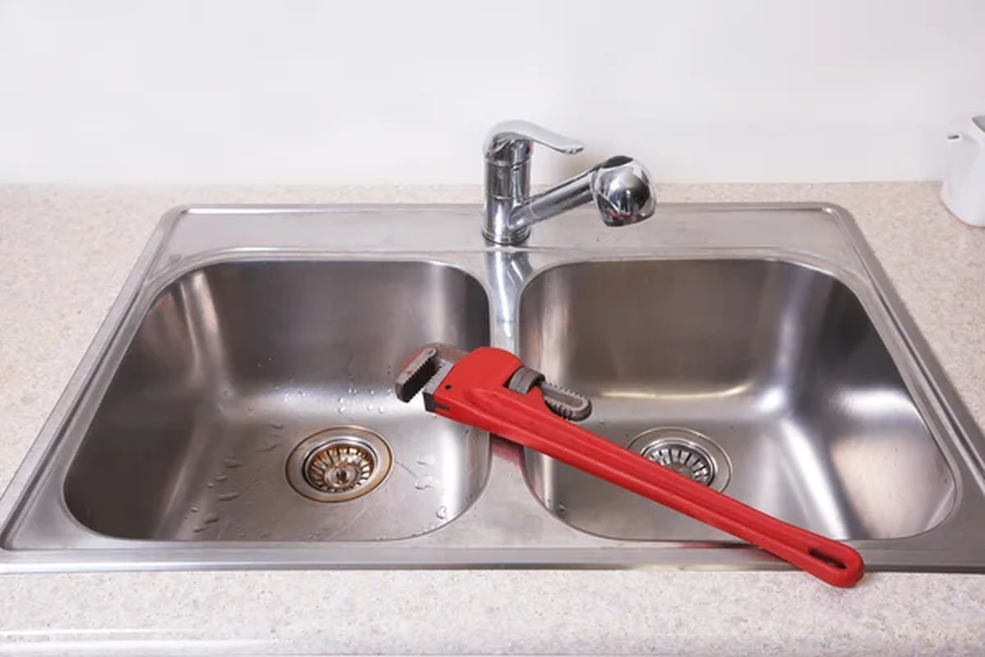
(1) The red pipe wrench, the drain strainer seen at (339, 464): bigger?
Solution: the red pipe wrench
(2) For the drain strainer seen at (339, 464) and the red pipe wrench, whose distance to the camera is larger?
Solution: the drain strainer
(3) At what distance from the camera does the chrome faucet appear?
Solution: 1.25 m
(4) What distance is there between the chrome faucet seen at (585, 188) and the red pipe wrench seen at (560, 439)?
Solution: 0.26 m
